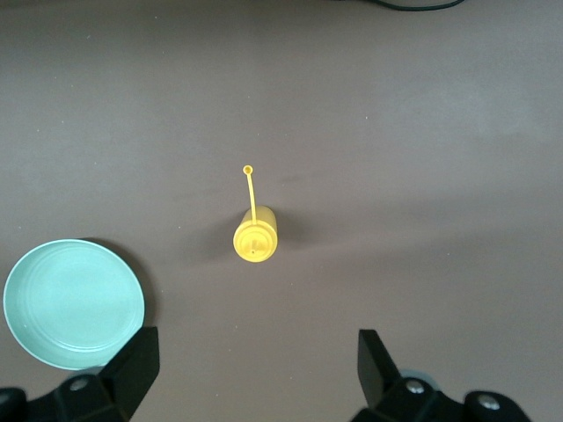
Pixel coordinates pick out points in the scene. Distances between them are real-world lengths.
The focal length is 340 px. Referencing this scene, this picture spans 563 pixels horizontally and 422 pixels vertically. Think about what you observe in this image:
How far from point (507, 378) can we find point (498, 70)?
1.612 feet

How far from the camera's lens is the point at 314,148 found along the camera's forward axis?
0.499 m

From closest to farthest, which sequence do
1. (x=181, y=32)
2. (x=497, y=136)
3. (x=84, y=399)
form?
1. (x=84, y=399)
2. (x=181, y=32)
3. (x=497, y=136)

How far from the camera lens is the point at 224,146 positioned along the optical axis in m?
0.494

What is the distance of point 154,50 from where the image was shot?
0.474 meters

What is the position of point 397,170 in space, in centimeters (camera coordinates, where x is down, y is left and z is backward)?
(-6.2, -16.9, -50.8)

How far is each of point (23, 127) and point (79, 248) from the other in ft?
0.618

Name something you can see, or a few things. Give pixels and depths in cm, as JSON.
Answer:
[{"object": "mint-green plate", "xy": [73, 303], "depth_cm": 51.0}]

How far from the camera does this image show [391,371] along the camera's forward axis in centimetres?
11.5

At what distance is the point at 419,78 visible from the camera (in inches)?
19.39

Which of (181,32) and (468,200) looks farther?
(468,200)

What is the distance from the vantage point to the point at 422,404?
9.6 centimetres

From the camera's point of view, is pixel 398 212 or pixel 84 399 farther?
pixel 398 212

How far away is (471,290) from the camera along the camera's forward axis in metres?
0.536

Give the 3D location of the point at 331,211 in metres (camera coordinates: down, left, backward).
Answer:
(-0.001, -0.071, -0.511)

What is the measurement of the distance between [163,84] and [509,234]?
1.865 ft

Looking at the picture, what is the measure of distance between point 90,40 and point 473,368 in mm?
769

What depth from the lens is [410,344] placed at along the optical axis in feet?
1.780
